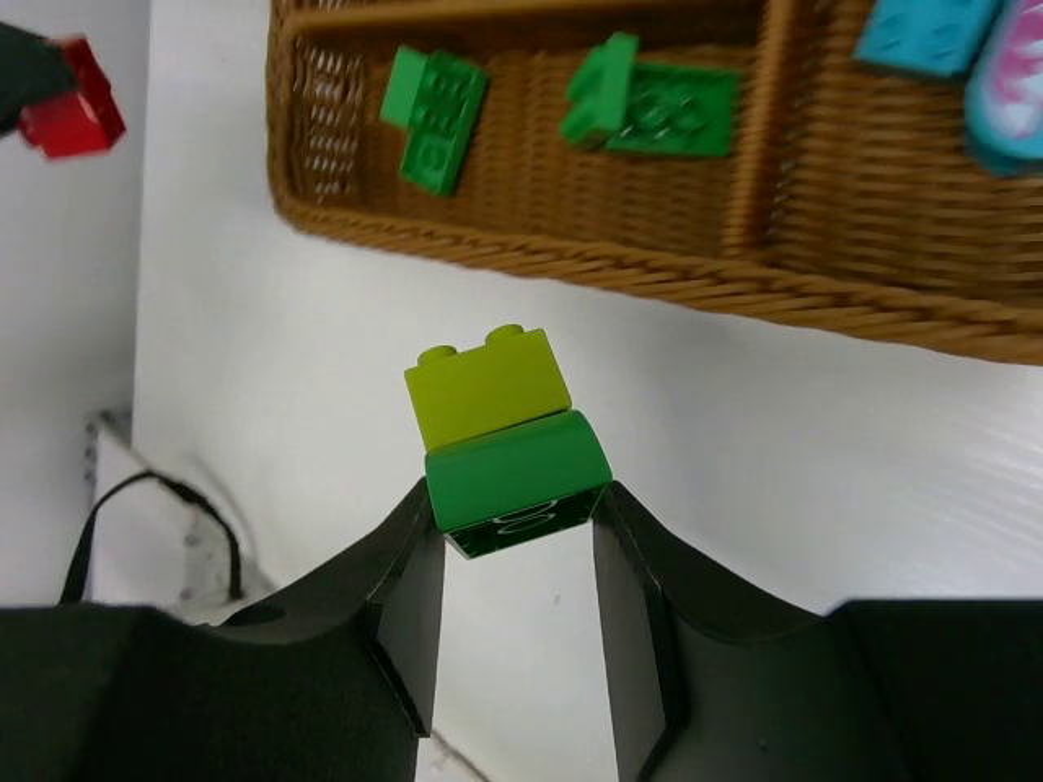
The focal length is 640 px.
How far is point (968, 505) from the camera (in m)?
0.230
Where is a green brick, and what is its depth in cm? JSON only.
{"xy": [519, 473], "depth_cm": 11.7}
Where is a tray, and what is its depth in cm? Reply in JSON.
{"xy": [652, 261], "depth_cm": 22.8}
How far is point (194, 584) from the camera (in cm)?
56.8
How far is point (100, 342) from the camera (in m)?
0.690
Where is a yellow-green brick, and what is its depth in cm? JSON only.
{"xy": [486, 388], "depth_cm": 13.5}
